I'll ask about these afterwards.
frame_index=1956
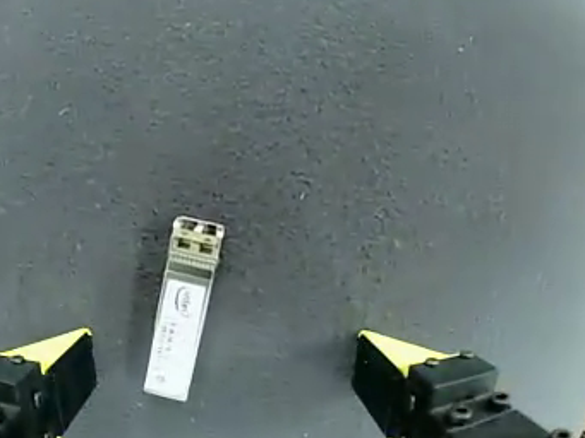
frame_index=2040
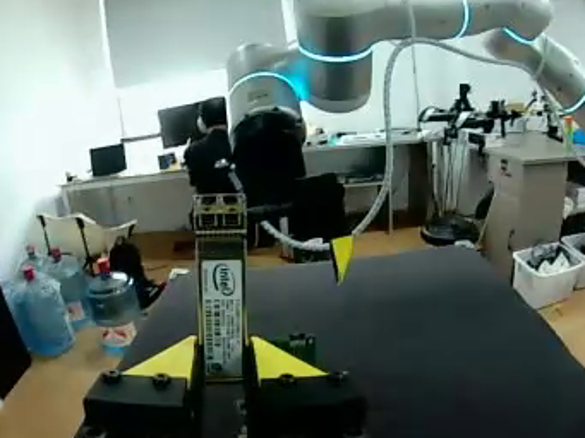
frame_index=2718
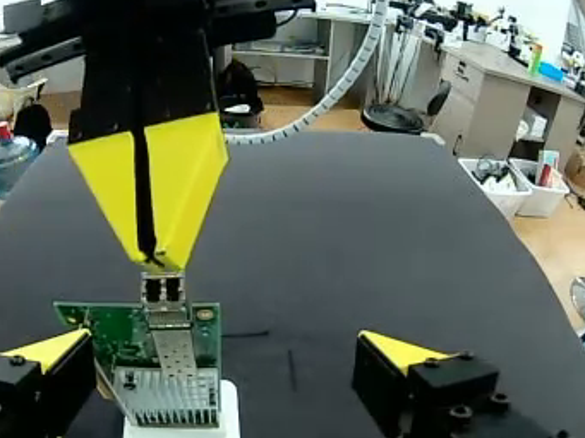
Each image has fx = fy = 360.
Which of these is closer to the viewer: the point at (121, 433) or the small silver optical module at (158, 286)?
small silver optical module at (158, 286)

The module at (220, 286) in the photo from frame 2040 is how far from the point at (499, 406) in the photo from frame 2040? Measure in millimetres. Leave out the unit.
432

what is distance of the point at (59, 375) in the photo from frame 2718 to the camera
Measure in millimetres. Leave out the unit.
69

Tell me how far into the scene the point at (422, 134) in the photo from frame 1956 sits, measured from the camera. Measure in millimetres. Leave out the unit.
108

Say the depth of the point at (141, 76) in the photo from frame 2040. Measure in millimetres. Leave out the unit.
2857

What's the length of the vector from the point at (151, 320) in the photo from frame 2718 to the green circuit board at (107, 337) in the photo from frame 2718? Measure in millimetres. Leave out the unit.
31

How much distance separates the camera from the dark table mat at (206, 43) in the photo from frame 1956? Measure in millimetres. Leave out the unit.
99

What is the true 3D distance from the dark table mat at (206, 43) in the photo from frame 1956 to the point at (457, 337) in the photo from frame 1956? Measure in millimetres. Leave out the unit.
125

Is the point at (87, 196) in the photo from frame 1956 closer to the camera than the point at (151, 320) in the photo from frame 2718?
Yes.

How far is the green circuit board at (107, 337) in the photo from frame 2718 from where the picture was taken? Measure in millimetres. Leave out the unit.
130

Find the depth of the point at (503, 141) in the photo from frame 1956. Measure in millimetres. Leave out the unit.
114

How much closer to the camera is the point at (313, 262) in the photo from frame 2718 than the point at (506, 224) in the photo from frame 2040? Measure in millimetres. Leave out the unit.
1509

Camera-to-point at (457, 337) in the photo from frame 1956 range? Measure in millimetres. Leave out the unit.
110

